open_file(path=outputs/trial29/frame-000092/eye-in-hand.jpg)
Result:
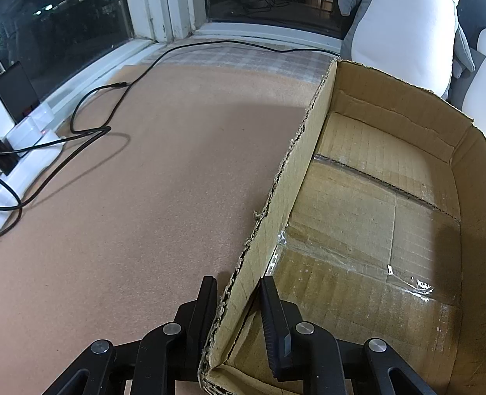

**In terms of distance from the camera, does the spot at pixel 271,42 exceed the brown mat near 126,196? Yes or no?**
yes

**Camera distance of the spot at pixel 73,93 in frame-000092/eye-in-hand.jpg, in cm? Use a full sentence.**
In camera coordinates, the spot at pixel 73,93 in frame-000092/eye-in-hand.jpg has a depth of 26.9 cm.

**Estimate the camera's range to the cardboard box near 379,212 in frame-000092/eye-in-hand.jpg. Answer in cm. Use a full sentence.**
The distance from the camera to the cardboard box near 379,212 in frame-000092/eye-in-hand.jpg is 15.8 cm.

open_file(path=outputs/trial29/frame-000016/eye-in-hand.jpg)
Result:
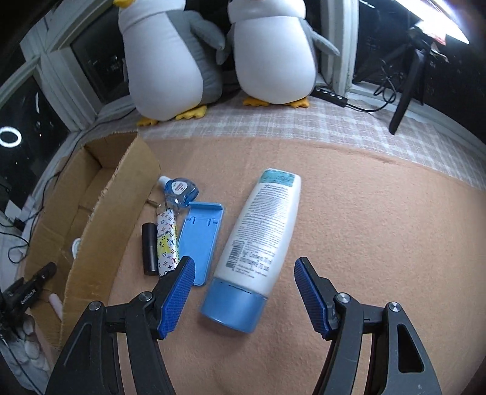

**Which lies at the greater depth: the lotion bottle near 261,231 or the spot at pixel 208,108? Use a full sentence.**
From the camera's viewpoint, the farther of the lotion bottle near 261,231 and the spot at pixel 208,108 is the spot at pixel 208,108.

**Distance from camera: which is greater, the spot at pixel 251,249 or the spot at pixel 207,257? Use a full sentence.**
Between the spot at pixel 251,249 and the spot at pixel 207,257, the one lying at greater depth is the spot at pixel 207,257.

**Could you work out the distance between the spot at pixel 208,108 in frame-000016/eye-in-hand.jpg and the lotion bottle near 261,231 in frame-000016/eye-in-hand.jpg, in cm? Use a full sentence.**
Measured point to point, the spot at pixel 208,108 in frame-000016/eye-in-hand.jpg and the lotion bottle near 261,231 in frame-000016/eye-in-hand.jpg are 25.8 cm apart.

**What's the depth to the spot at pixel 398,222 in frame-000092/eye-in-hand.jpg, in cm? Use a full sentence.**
The spot at pixel 398,222 in frame-000092/eye-in-hand.jpg lies at roughly 15.3 cm from the camera.

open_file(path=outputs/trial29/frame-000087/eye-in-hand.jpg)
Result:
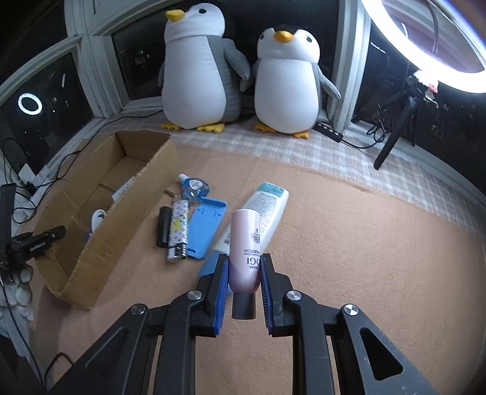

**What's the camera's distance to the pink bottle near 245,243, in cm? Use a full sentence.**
The range from the camera to the pink bottle near 245,243 is 11.3 cm.

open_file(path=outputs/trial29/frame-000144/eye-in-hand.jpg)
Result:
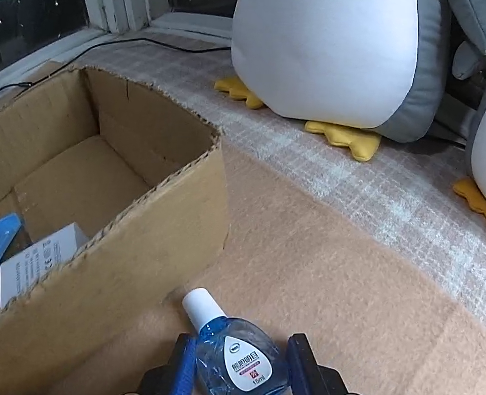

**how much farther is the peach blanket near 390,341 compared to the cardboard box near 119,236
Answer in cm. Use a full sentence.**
Along the optical axis, the peach blanket near 390,341 is offset behind the cardboard box near 119,236 by 3.4 cm.

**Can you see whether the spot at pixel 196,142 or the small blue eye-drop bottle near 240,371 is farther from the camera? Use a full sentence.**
For the spot at pixel 196,142 versus the small blue eye-drop bottle near 240,371, the deeper object is the spot at pixel 196,142.

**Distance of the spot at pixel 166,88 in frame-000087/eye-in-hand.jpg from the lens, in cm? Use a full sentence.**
The distance between the lens and the spot at pixel 166,88 in frame-000087/eye-in-hand.jpg is 29.8 cm.

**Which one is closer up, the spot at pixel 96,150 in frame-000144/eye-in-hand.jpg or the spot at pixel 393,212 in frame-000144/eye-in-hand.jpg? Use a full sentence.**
Looking at the spot at pixel 96,150 in frame-000144/eye-in-hand.jpg and the spot at pixel 393,212 in frame-000144/eye-in-hand.jpg, what sits nearer the lens is the spot at pixel 393,212 in frame-000144/eye-in-hand.jpg.

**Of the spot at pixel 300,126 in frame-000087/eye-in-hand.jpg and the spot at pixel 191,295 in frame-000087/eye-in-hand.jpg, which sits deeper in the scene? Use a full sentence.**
From the camera's viewpoint, the farther of the spot at pixel 300,126 in frame-000087/eye-in-hand.jpg and the spot at pixel 191,295 in frame-000087/eye-in-hand.jpg is the spot at pixel 300,126 in frame-000087/eye-in-hand.jpg.

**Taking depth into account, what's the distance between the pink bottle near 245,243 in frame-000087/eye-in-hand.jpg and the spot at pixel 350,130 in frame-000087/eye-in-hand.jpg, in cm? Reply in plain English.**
Straight-line distance, the pink bottle near 245,243 in frame-000087/eye-in-hand.jpg to the spot at pixel 350,130 in frame-000087/eye-in-hand.jpg: 38.4 cm.

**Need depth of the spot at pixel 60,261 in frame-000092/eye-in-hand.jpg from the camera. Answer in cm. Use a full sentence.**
The camera sees the spot at pixel 60,261 in frame-000092/eye-in-hand.jpg at a depth of 13.8 cm.

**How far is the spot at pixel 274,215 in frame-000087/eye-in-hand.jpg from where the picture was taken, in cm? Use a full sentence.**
The spot at pixel 274,215 in frame-000087/eye-in-hand.jpg sits 20.4 cm from the camera.

